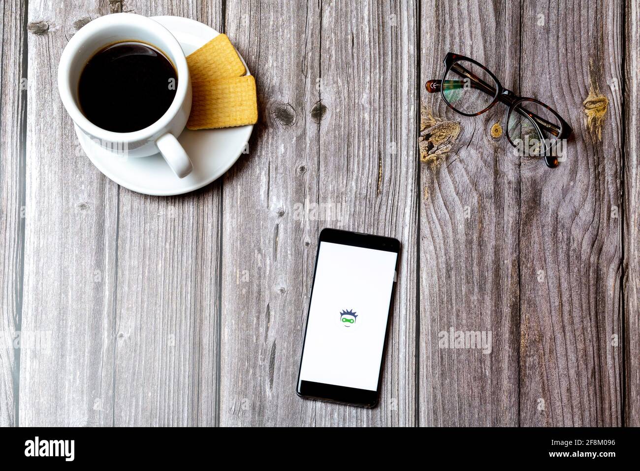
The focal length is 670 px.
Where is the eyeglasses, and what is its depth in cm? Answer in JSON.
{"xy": [521, 113], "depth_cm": 60.0}
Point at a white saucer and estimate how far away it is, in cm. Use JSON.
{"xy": [194, 143], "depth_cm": 56.8}
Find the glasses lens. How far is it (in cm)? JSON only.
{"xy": [534, 129], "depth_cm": 60.4}
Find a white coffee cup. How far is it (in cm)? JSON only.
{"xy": [151, 133], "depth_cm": 50.7}
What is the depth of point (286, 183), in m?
0.600
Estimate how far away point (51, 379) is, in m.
0.592
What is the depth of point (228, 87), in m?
0.566
